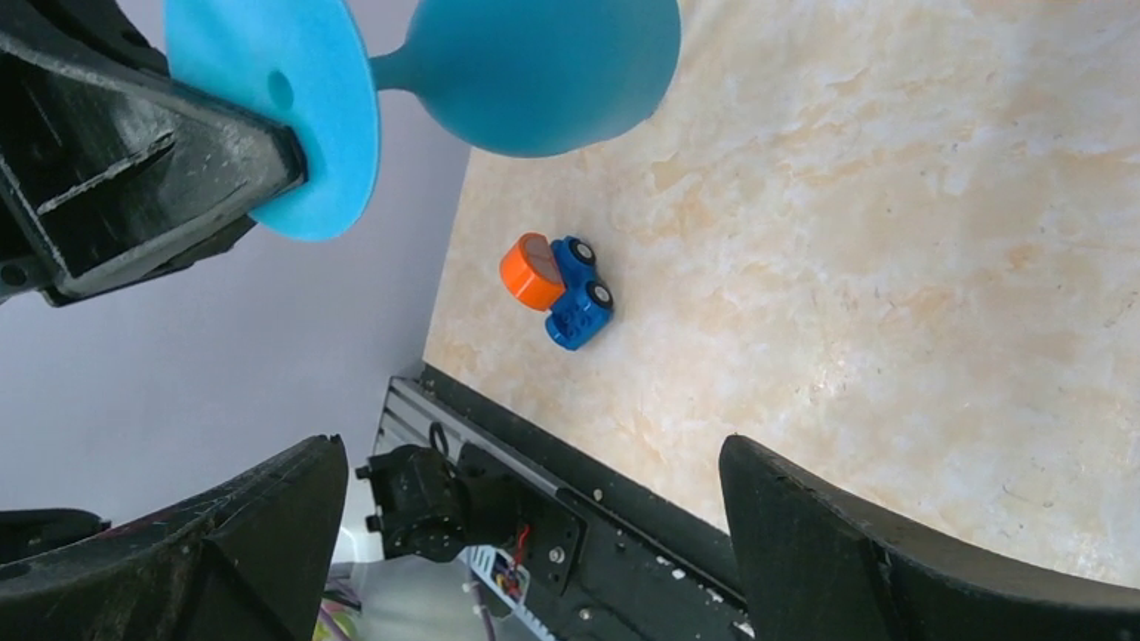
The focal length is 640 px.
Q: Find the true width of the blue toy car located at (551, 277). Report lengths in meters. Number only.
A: 0.103
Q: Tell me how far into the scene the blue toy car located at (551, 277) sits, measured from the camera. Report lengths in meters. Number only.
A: 0.532
